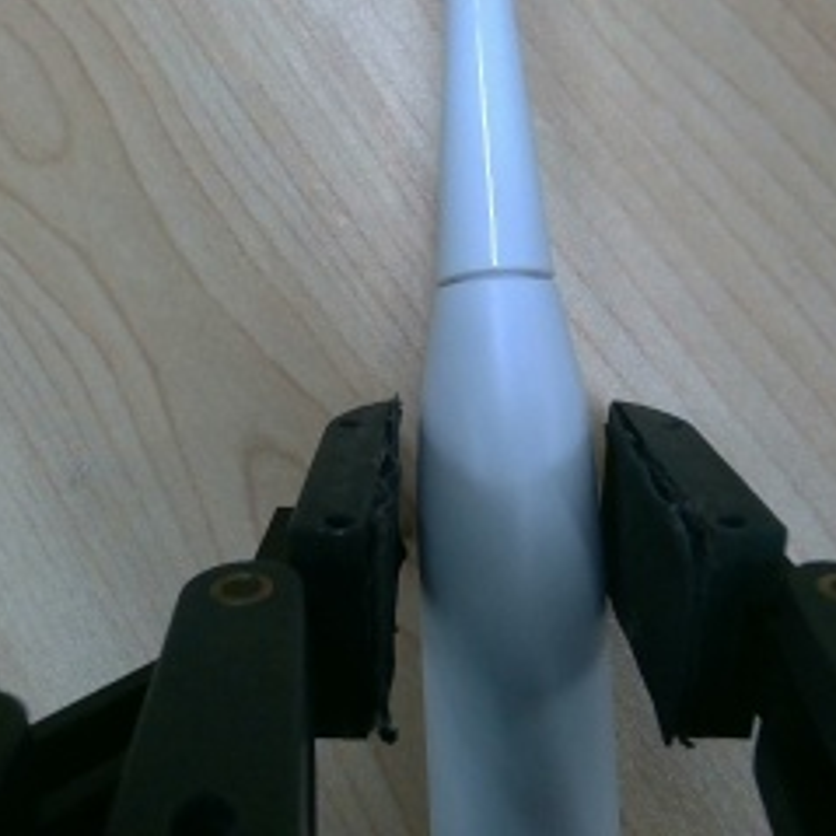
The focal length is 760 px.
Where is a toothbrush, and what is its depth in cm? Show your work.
Pixel: (519, 729)
Edge pixels: (420, 421), (584, 413)
Size in pixels = √((584 − 420)² + (421 − 413)²) = 164 px
Physical size ≈ 1.9 cm
Depth = focal length × physical size ÷ size in pixels = 760 × 1.9 ÷ 164 = 8.8 cm
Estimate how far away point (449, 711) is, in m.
0.088
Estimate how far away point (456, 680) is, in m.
0.087
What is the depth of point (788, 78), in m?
0.114
